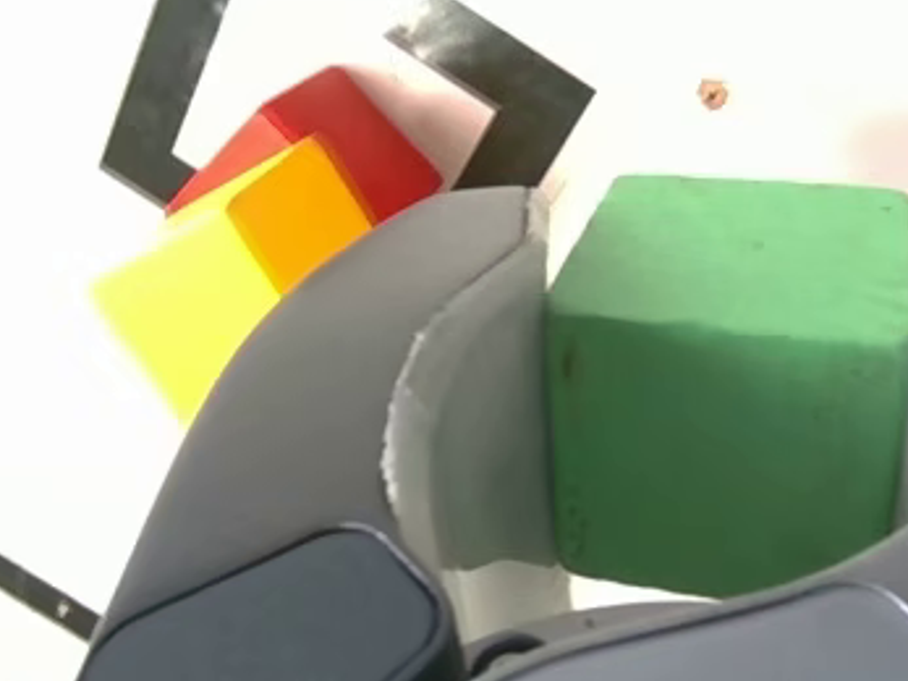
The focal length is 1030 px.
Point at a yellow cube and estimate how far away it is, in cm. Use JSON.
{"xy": [236, 247], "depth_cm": 18.4}
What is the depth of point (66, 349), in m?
0.316
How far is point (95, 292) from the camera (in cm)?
19.8
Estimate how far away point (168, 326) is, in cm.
19.6
